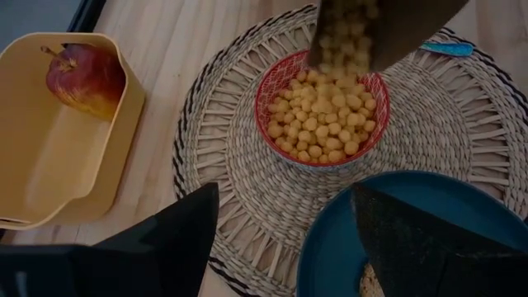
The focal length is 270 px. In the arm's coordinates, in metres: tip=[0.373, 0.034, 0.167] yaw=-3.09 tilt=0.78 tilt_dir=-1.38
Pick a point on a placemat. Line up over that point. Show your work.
Placemat: pixel (455, 135)
Going straight down, the gripper lands at: (301, 240)
Offset right in the picture ≈ 0.165 m
Offset up in the picture ≈ 0.099 m
Picture right, in the arm's axes = (cos(yaw), sin(yaw)) = (cos(-3.09), sin(-3.09)) = (-0.999, -0.052)
Picture up, in the arm's axes = (-sin(yaw), cos(yaw)) = (0.052, -0.999)
Move = offset right × picture right + offset up × picture up = 0.165 × (-0.999, -0.052) + 0.099 × (0.052, -0.999) = (-0.160, -0.107) m
New position = tip + move = (0.373, 0.034) + (-0.160, -0.107) = (0.213, -0.073) m
Distance to move = √((-0.160)² + (-0.107)²) = 0.192 m
Lined up already (within 0.02 m)? 0.192 ≥ 0.02, so no
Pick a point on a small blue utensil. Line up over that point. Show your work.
Small blue utensil: pixel (457, 49)
Going straight down, the gripper lands at: (301, 240)
Offset right in the picture ≈ 0.189 m
Offset up in the picture ≈ 0.200 m
Picture right, in the arm's axes = (cos(yaw), sin(yaw)) = (cos(-3.09), sin(-3.09)) = (-0.999, -0.052)
Picture up, in the arm's axes = (-sin(yaw), cos(yaw)) = (0.052, -0.999)
Move = offset right × picture right + offset up × picture up = 0.189 × (-0.999, -0.052) + 0.200 × (0.052, -0.999) = (-0.178, -0.210) m
New position = tip + move = (0.373, 0.034) + (-0.178, -0.210) = (0.195, -0.176) m
Distance to move = √((-0.178)² + (-0.210)²) = 0.275 m
Lined up already (within 0.02 m)? 0.275 ≥ 0.02, so no
